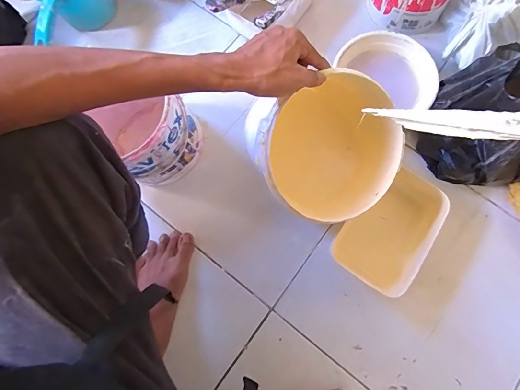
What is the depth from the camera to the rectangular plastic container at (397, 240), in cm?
59.6
